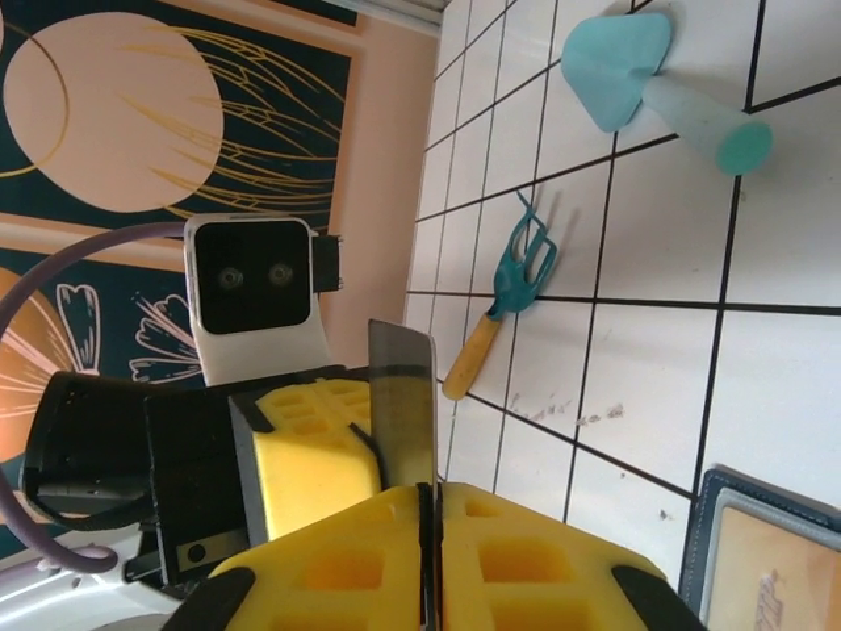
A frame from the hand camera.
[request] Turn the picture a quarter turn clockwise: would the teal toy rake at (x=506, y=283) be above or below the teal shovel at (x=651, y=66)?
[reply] above
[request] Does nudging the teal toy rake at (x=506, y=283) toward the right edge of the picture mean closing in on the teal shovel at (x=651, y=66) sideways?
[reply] yes
